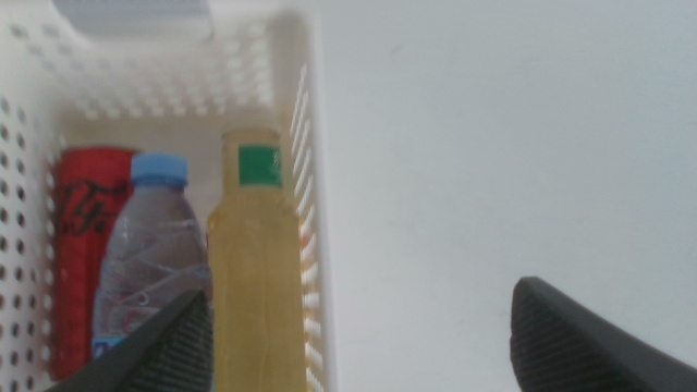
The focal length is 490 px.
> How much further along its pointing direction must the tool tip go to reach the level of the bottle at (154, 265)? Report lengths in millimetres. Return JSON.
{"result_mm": 143}
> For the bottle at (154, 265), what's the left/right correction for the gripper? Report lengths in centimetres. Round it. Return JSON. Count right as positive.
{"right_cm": -11}
